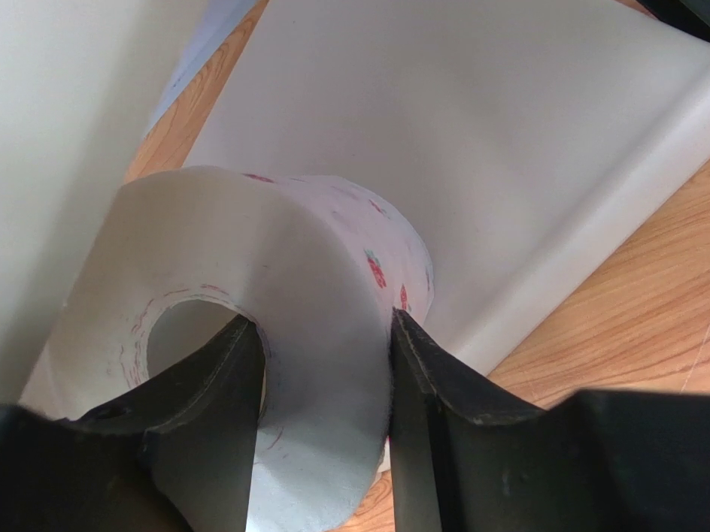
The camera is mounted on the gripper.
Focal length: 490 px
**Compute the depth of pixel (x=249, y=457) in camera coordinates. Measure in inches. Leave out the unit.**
4.4

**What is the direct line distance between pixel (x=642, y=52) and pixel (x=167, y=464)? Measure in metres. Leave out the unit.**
0.205

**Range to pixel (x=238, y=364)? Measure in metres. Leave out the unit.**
0.100

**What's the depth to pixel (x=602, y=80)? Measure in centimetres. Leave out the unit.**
18.9

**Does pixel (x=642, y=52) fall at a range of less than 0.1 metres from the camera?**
No

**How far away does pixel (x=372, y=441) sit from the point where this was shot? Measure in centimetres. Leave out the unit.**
12.5

